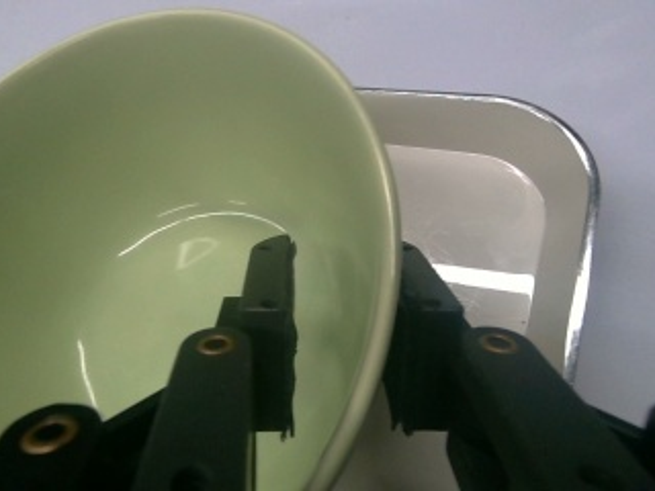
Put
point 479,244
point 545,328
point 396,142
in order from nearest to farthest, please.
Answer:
point 545,328, point 479,244, point 396,142

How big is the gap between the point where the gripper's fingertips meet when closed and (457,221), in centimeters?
4.7

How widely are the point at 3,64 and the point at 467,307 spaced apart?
28.4cm

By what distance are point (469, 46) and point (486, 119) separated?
0.047 metres

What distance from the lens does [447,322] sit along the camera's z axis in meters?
0.071

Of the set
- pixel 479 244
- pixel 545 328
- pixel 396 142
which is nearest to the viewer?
pixel 545 328

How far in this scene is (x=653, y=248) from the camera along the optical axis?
121 millimetres

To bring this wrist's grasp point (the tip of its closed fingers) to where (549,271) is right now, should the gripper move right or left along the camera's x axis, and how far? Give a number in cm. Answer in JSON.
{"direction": "right", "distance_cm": 5.6}

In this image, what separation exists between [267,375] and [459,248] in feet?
0.265

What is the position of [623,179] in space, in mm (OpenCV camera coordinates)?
(83, -19, 131)

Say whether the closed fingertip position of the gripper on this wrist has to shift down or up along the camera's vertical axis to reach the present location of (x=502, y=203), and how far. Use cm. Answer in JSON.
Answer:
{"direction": "up", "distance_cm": 1.9}

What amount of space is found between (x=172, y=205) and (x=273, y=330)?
0.101 metres

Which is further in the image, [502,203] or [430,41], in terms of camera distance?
[430,41]

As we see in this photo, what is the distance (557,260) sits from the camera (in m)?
0.115

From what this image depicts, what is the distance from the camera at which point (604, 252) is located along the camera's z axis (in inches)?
4.88

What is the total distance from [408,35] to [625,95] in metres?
0.076

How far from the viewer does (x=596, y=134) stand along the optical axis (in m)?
0.139

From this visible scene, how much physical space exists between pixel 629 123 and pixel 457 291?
0.073 metres

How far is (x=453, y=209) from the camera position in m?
0.138

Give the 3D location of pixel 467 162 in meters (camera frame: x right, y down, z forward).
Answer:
(0.044, -0.026, 0.143)

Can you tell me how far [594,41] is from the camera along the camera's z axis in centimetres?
15.3

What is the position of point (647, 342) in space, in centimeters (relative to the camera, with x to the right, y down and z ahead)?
(7.7, 2.3, 11.3)

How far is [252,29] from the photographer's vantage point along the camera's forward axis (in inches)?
3.63

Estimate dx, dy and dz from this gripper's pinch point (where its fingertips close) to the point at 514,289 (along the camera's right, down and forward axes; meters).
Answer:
(0.050, 0.005, 0.010)

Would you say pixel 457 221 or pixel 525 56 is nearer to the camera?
pixel 457 221

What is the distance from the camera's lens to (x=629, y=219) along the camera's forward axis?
0.126m

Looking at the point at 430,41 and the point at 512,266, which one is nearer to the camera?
the point at 512,266
